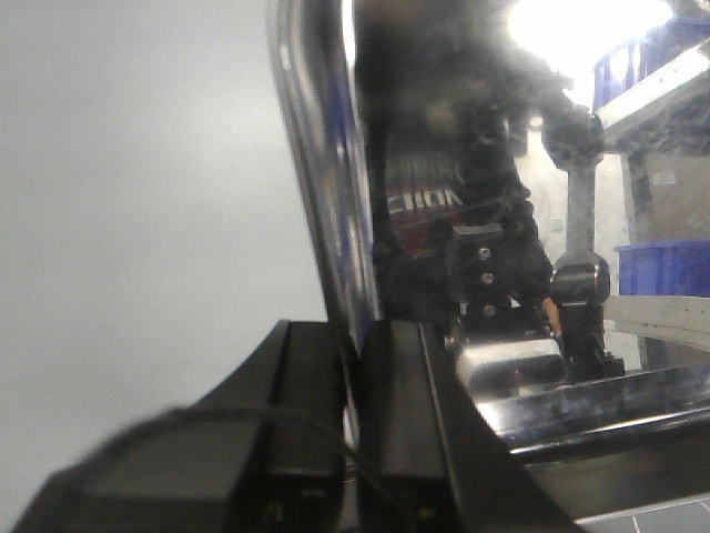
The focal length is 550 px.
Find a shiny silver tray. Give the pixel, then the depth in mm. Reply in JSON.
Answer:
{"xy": [466, 168], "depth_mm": 183}

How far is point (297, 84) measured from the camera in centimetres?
21.2

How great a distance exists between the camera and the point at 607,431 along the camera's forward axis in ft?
0.740

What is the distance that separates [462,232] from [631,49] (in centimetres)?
8.7

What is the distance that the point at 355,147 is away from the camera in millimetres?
193

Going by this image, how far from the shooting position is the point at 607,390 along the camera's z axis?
21.8 centimetres

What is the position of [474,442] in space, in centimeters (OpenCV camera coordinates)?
(1.8, 2.8, 7.6)

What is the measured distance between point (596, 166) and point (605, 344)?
2.74 inches

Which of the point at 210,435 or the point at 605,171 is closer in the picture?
the point at 210,435

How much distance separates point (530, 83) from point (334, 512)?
15.8 cm

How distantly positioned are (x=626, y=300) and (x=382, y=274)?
0.090m

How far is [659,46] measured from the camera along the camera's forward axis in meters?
0.191

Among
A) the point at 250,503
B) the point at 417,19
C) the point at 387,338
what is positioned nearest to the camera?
the point at 250,503

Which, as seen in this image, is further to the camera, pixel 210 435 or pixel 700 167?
pixel 700 167

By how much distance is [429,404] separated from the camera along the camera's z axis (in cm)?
8.4

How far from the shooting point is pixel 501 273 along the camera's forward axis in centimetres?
18.7

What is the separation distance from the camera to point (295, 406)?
8.6 centimetres

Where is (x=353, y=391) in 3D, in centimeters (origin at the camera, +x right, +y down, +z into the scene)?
(0.2, 3.0, 10.7)
